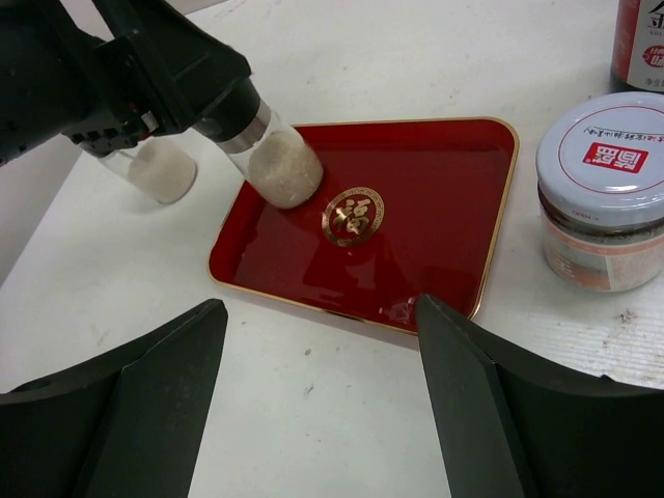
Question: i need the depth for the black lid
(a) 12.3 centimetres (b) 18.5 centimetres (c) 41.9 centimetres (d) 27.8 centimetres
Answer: (d) 27.8 centimetres

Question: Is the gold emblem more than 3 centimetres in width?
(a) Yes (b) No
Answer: (a) Yes

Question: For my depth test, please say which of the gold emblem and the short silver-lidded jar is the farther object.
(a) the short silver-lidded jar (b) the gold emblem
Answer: (b) the gold emblem

